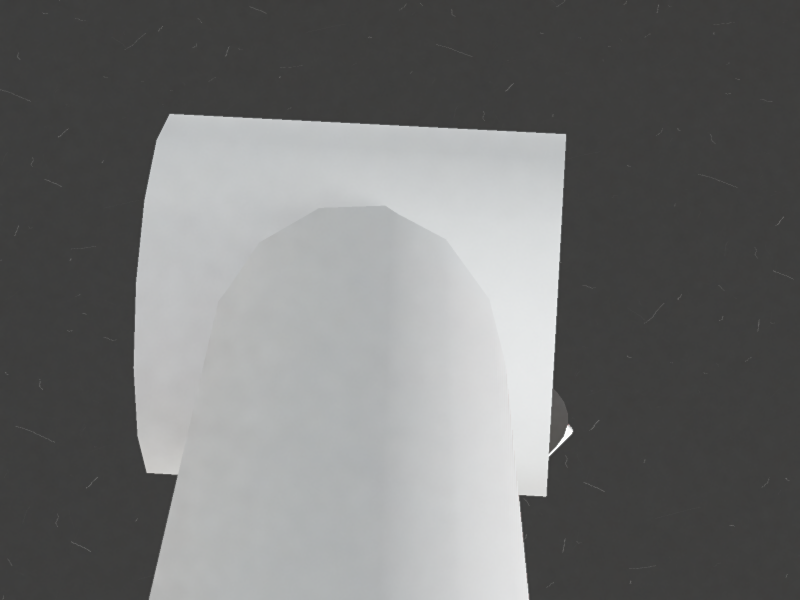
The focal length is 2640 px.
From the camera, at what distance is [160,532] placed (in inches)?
95.48

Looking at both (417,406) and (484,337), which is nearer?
(417,406)

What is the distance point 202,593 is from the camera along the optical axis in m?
0.470

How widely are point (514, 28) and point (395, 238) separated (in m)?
2.254

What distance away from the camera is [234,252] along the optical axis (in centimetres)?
68.2

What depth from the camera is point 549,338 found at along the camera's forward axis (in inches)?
26.63

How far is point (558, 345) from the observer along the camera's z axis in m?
2.578

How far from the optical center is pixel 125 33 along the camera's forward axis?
2892 mm

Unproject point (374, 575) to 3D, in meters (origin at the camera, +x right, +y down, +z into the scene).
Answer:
(-0.004, 0.048, 0.461)

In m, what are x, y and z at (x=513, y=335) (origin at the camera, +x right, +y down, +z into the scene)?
(0.029, 0.009, 0.677)

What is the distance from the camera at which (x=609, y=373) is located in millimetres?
2553

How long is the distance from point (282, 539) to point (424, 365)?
4.32 inches

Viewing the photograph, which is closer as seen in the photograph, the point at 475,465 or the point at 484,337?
the point at 475,465

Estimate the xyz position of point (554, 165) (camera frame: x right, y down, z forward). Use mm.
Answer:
(41, -35, 695)

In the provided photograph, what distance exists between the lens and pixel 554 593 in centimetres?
237.6

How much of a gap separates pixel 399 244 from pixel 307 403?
120 mm

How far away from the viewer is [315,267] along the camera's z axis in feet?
2.084

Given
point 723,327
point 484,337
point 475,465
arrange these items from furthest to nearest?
1. point 723,327
2. point 484,337
3. point 475,465

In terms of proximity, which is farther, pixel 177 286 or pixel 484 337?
pixel 177 286

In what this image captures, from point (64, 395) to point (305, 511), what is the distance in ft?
6.799

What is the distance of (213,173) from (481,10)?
7.360ft

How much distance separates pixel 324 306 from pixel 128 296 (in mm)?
2035

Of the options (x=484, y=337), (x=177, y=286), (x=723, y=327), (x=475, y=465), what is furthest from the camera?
(x=723, y=327)
